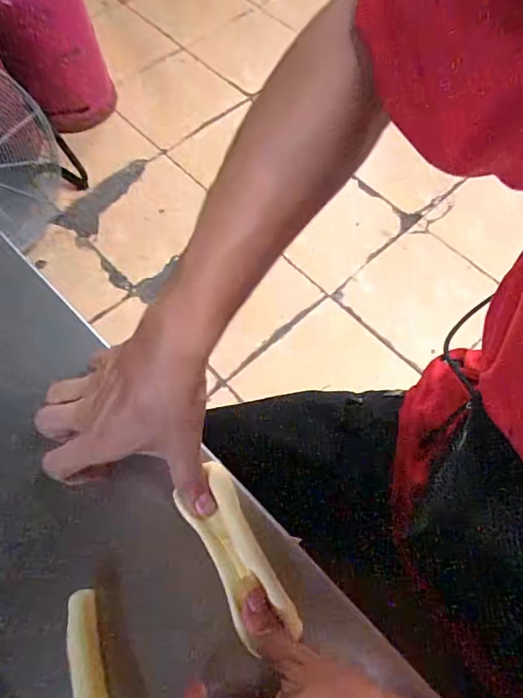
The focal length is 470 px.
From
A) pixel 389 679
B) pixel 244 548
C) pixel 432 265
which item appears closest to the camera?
pixel 389 679

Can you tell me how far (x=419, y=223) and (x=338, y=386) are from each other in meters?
0.60

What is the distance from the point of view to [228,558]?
0.31 meters

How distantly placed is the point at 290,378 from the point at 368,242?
0.56 metres

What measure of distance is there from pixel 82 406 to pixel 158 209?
1.33 meters

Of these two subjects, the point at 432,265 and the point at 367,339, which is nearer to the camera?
the point at 367,339

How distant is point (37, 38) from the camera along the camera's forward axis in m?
1.38

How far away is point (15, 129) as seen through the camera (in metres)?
1.34

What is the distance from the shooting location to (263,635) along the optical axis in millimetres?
283

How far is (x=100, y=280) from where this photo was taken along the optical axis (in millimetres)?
1455

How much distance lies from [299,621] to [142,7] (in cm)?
231.7

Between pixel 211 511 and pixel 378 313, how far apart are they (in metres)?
1.14

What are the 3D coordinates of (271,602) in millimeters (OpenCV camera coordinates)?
(7, 157, 291)

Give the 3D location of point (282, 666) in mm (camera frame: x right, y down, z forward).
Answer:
(13, 184, 271)

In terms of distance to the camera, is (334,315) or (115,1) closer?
(334,315)

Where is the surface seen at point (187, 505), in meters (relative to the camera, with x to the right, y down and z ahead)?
(-0.048, 0.105, 0.318)

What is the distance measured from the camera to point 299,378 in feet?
4.21

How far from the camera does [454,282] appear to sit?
1388 millimetres

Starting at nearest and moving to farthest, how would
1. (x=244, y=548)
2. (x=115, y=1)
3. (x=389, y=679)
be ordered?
1. (x=389, y=679)
2. (x=244, y=548)
3. (x=115, y=1)

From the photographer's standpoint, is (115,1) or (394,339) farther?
(115,1)

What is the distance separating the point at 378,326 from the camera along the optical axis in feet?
4.41

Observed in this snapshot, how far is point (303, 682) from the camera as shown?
26.1 centimetres

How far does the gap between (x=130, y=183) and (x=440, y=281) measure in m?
1.06
